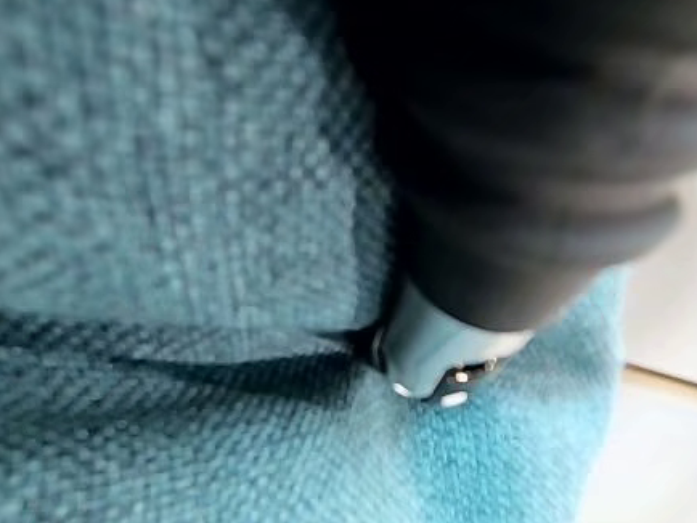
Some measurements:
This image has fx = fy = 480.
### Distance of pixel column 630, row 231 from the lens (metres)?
0.070 m

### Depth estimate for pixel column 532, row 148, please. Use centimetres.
6.2 cm

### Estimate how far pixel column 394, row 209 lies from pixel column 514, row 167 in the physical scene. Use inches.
0.9 in

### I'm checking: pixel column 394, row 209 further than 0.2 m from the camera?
no

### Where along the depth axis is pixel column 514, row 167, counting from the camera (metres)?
0.064 m

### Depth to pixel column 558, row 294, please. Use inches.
3.1 in

